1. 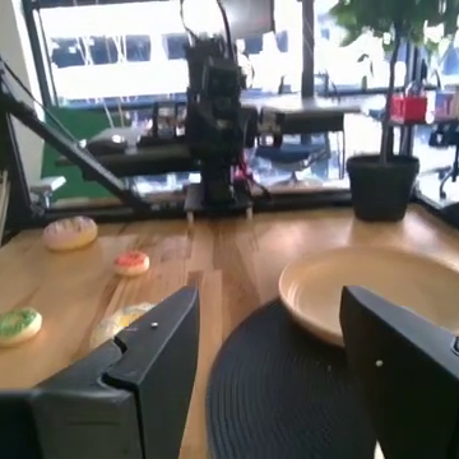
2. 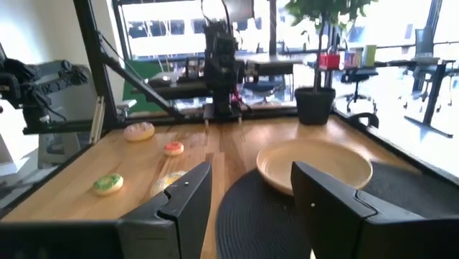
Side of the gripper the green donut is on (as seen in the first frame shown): left
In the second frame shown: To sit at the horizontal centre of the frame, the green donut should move right.
